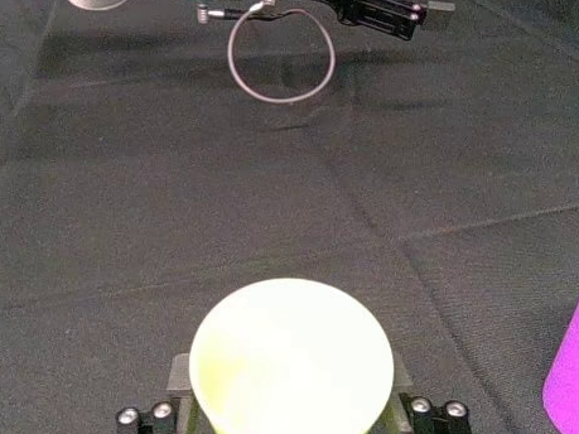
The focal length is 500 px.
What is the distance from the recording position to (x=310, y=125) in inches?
16.32

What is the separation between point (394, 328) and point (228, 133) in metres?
0.215

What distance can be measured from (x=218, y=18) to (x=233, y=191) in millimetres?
158

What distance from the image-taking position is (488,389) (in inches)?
9.52

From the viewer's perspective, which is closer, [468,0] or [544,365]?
[544,365]

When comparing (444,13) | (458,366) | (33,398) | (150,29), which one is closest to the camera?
(33,398)

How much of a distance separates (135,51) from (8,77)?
48.1 cm

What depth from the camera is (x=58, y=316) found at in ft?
0.865

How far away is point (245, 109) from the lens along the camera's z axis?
0.432 m

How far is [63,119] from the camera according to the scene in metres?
0.416

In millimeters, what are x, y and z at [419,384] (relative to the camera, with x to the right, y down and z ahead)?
(62, 80, 243)

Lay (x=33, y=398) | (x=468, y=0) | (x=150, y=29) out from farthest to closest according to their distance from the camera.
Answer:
(x=468, y=0) > (x=150, y=29) > (x=33, y=398)

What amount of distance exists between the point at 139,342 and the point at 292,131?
0.720 ft

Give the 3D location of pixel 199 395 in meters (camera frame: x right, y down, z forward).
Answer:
(-0.027, 0.054, 0.149)

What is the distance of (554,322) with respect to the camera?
0.896 ft

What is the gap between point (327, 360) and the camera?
0.578 ft

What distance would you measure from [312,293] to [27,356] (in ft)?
0.541

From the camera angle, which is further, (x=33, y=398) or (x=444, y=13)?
(x=444, y=13)

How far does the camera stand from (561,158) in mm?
387

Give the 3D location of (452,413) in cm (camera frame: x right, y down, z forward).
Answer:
(4.9, 6.0, 15.4)

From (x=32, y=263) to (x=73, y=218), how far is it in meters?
0.043

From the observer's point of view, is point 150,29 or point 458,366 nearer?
point 458,366

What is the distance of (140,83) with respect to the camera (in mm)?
466
